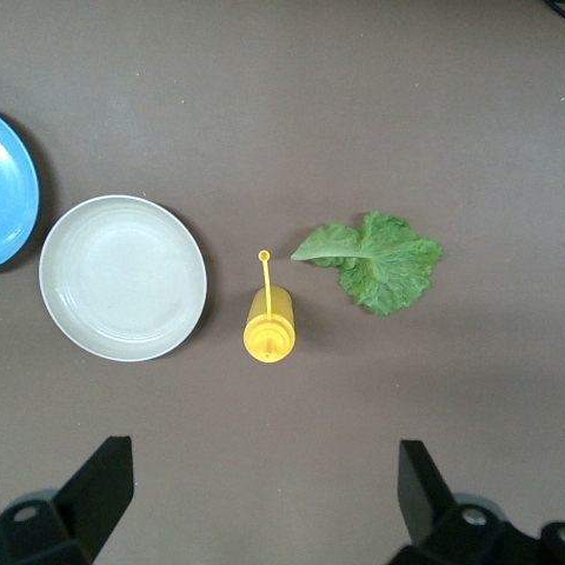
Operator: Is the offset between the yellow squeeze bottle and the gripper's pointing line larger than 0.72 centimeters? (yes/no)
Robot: yes
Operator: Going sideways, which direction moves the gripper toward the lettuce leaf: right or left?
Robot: right
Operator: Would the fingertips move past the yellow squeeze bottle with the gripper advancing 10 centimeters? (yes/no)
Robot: no
